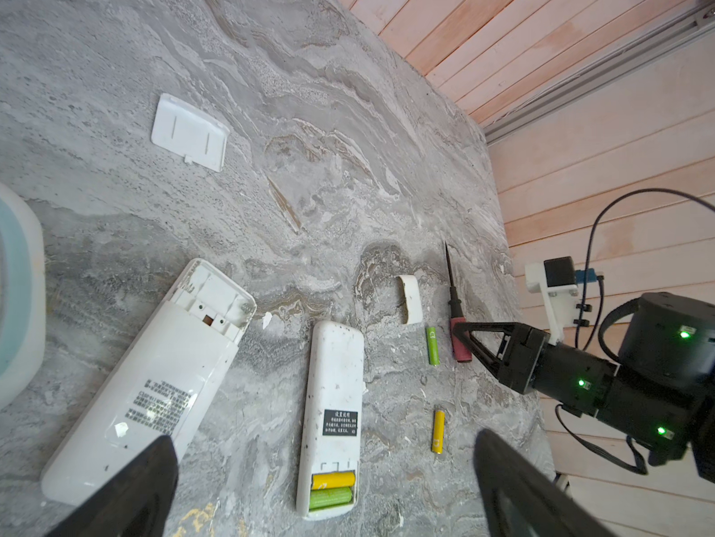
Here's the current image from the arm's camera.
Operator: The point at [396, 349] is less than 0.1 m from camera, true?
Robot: No
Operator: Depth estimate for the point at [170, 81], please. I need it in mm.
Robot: 206 mm
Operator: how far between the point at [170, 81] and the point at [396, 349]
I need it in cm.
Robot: 30.1 cm
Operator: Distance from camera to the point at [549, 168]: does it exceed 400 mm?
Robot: Yes
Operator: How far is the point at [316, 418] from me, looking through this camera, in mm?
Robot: 220 mm
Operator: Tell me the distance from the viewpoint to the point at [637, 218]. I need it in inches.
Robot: 24.8 in
